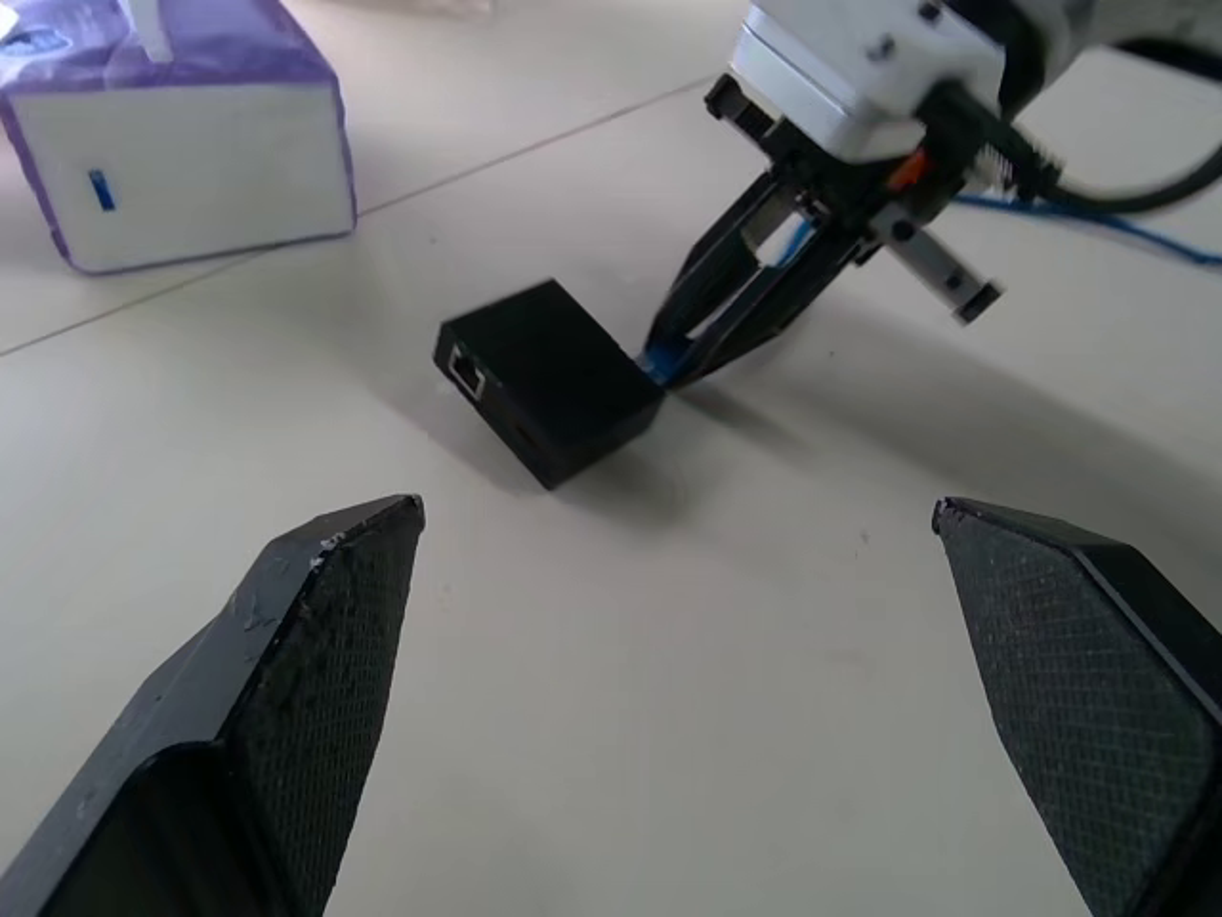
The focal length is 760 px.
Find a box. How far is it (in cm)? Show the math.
Position in the image: (554, 381)
Endpoints: (485, 305), (614, 451)
Size in the image = sqrt((614 - 485)^2 + (451 - 305)^2) = 195 px
Physical size: about 6.2 cm
Distance from the camera = focal length * physical size / size in the image = 760 * 6.2 / 195 = 24.2 cm
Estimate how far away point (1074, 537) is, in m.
0.08
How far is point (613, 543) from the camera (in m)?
0.21
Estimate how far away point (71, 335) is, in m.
0.24
